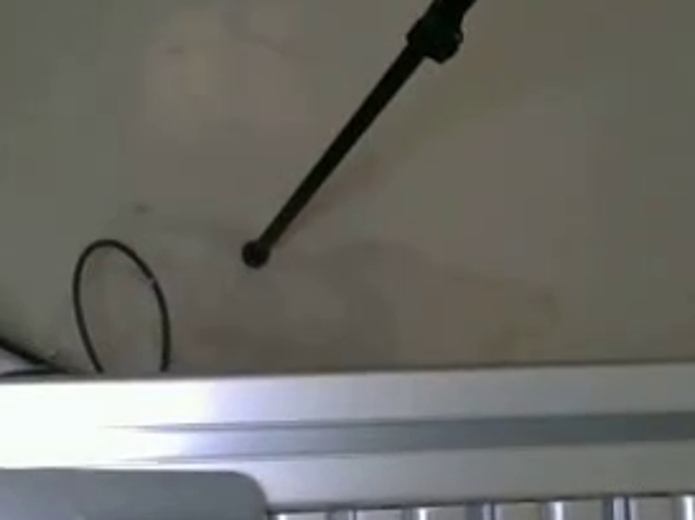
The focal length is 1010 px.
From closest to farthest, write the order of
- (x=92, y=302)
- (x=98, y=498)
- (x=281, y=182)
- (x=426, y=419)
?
(x=98, y=498)
(x=426, y=419)
(x=92, y=302)
(x=281, y=182)

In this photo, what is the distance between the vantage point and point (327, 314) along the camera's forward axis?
1165 mm

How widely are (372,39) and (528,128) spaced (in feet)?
0.706

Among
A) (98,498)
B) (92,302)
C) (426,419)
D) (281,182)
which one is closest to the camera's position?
(98,498)

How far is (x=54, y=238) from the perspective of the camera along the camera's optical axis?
3.586 ft

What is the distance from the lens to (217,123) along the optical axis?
1170 mm

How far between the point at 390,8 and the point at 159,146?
0.328m

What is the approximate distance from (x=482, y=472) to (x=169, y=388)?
3.60 inches

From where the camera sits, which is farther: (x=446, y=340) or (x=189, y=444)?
(x=446, y=340)

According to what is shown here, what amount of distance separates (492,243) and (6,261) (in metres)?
0.567

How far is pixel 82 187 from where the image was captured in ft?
3.652

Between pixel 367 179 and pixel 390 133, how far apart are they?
63 mm

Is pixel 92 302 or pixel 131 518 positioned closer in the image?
pixel 131 518

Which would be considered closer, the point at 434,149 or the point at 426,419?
the point at 426,419

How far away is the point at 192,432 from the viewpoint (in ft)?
0.875

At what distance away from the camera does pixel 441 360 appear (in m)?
1.195

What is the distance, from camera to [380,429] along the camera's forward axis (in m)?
0.281

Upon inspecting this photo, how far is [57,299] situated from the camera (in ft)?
3.545

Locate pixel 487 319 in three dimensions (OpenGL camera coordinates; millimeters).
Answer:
(160, -72, -1218)

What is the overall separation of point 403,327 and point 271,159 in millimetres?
248

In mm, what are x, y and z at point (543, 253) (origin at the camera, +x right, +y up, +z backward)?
(227, 4, -1252)

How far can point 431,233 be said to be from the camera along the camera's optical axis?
1.218m

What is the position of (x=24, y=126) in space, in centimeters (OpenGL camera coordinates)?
(-36.3, 15.2, -110.8)
